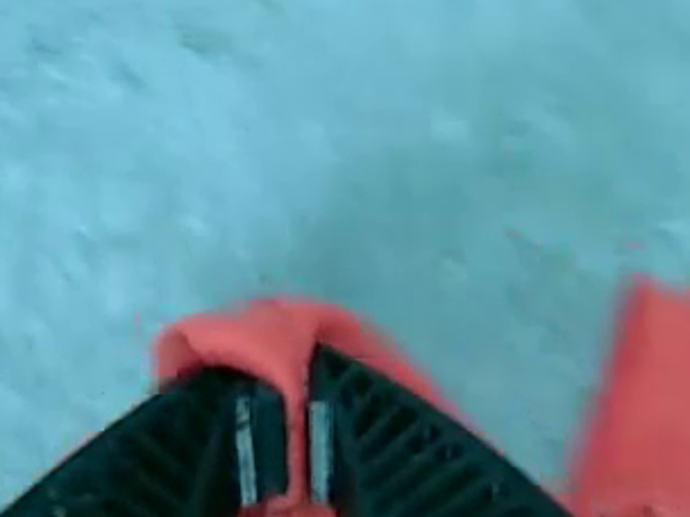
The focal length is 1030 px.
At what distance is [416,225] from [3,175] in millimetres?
94

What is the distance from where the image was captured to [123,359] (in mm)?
226

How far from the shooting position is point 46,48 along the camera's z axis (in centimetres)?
22.7

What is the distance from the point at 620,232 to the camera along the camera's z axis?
0.840ft

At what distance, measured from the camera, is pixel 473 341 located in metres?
0.245

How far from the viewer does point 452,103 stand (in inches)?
9.68

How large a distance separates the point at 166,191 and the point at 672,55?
13.0 centimetres

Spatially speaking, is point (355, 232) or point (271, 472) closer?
point (271, 472)

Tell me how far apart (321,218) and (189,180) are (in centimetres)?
3.2

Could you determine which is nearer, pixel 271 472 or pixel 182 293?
pixel 271 472

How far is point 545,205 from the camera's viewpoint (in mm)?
252

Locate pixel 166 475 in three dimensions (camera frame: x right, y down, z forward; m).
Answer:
(-0.018, 0.022, 0.106)

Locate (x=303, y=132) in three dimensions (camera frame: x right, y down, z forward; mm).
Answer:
(-10, -29, 239)

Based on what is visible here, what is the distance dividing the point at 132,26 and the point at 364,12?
54 mm

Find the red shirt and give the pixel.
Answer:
(278, 348)

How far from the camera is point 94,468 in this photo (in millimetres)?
105

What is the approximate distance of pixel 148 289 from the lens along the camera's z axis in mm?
228
